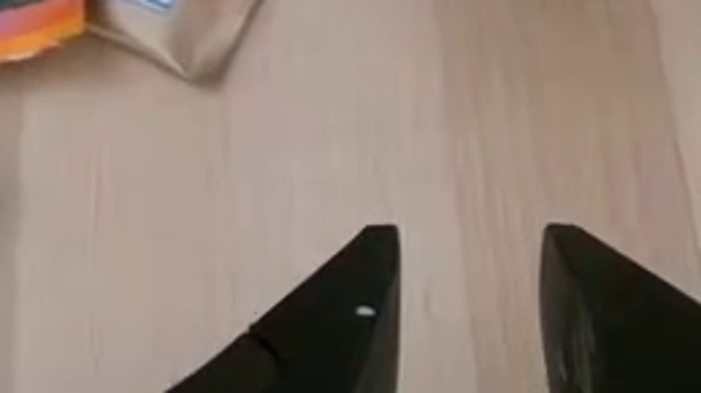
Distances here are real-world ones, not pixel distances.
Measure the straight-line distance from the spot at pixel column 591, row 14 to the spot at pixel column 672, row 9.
0.018m
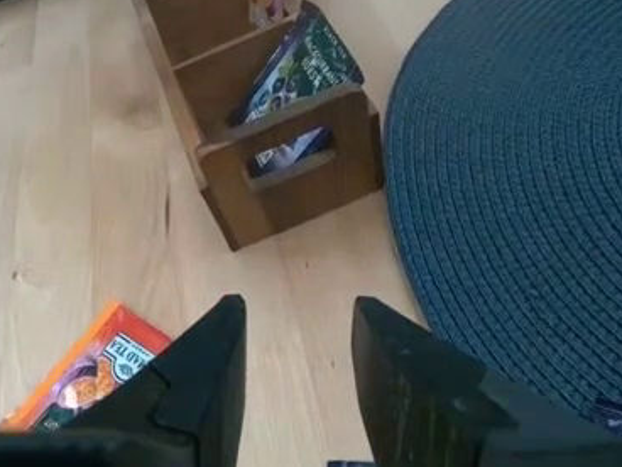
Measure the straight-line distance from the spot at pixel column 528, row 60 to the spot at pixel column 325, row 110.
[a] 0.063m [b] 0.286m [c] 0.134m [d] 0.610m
[c] 0.134m
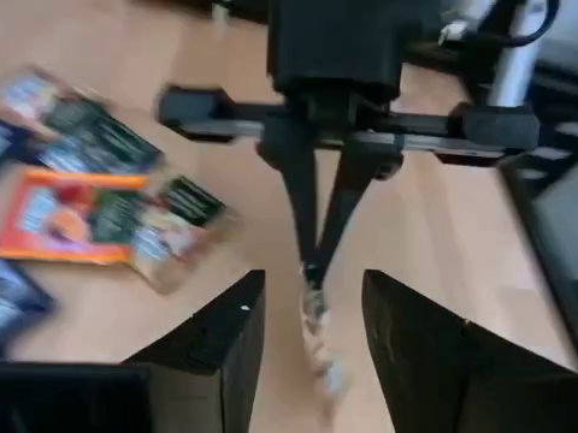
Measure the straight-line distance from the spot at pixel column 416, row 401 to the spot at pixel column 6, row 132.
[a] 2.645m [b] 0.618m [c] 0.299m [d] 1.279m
[c] 0.299m
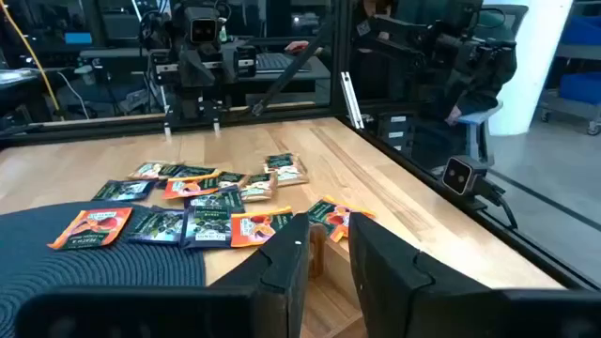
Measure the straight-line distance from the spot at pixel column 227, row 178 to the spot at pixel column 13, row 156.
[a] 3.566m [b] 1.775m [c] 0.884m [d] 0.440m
[d] 0.440m
